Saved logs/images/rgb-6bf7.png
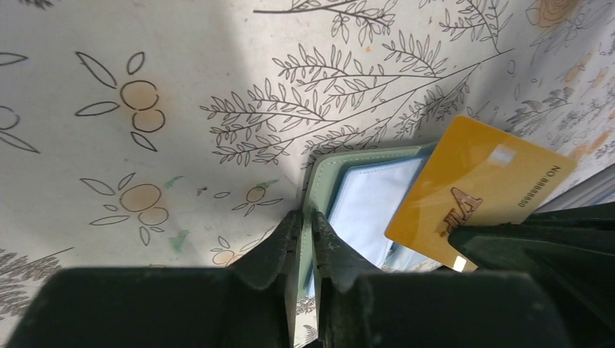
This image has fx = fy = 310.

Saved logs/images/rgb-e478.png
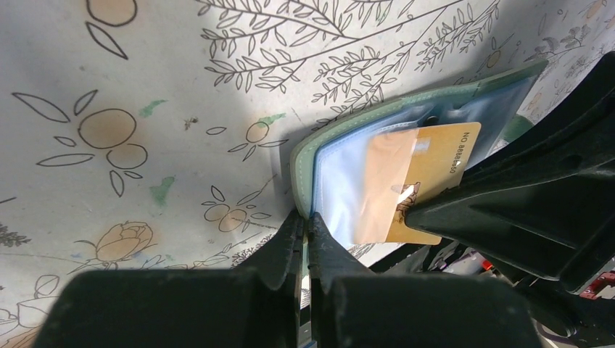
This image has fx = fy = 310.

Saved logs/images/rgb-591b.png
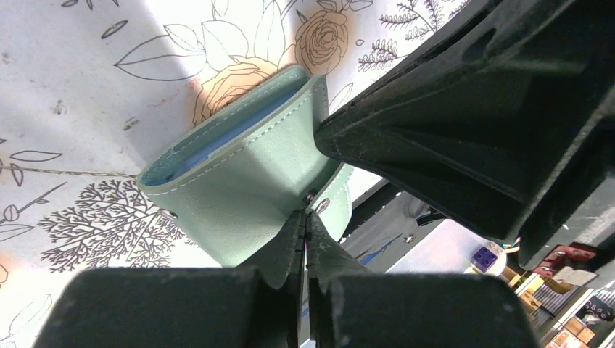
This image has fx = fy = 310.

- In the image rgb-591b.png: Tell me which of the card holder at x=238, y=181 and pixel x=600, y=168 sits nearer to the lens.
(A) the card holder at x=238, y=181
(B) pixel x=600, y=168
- B
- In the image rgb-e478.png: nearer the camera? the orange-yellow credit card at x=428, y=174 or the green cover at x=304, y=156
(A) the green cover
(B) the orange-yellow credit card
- A
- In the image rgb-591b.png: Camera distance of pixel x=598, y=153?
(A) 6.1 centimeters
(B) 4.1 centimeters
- A
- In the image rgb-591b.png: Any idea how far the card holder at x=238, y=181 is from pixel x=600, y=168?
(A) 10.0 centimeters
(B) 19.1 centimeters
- A
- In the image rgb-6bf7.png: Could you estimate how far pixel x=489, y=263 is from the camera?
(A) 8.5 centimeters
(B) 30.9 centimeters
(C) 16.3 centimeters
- C
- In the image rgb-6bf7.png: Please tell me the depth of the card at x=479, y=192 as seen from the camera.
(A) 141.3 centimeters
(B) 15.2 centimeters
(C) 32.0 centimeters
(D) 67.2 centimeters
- B
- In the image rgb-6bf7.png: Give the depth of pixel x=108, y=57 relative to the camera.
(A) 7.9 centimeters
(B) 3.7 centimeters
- A
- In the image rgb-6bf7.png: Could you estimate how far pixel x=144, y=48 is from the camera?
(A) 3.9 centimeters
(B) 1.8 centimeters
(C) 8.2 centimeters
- C
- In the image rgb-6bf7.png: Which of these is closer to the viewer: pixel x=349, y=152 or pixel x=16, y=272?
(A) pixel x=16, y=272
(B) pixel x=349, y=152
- A
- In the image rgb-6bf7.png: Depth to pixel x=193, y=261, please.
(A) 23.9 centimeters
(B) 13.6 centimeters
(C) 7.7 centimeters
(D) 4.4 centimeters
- B
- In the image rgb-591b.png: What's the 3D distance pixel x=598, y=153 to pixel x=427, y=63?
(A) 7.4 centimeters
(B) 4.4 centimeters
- B
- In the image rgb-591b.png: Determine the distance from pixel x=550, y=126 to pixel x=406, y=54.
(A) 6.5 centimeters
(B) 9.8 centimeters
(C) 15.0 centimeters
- B
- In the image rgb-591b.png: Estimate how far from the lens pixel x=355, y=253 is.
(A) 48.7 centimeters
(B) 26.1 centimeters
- B
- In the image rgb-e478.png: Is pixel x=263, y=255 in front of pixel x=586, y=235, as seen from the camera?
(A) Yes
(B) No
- A
